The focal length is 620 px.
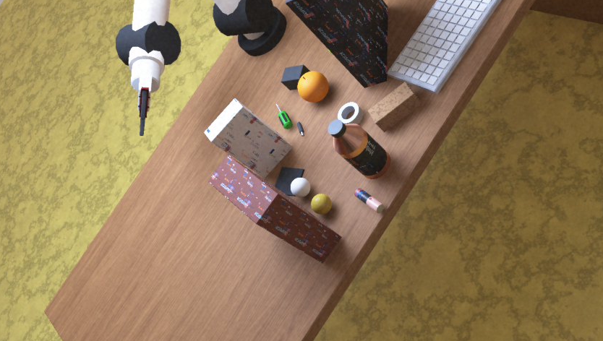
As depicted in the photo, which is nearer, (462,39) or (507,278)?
(462,39)

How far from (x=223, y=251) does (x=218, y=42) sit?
175.5 cm

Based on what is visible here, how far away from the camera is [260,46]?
150.1 centimetres

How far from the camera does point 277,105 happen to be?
55.08 inches

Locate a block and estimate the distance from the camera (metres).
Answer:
(293, 76), 1.370 metres

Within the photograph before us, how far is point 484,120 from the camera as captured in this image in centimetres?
187.3

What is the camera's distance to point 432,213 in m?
1.83

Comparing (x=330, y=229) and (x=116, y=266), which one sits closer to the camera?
(x=330, y=229)

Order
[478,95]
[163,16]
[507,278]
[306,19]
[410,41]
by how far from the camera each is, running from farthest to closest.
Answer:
[478,95] → [507,278] → [163,16] → [410,41] → [306,19]

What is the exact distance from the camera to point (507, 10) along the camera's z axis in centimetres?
116.1

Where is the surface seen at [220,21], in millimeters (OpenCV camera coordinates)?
(-196, -359, 1486)

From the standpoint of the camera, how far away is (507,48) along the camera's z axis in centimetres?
194.0

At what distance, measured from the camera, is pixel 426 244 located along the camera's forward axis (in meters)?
1.80

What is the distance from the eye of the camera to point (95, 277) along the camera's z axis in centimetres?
152.5

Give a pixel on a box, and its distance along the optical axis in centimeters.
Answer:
[274,209], 101.6 centimeters

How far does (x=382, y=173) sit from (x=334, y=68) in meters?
0.32

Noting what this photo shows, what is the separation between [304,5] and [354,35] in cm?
13.4

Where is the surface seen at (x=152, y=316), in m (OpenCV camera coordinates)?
(-0.324, 0.318, 1.348)

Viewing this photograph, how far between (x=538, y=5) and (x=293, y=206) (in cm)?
127.4

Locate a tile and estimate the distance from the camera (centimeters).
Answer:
(288, 179), 128.8 centimeters
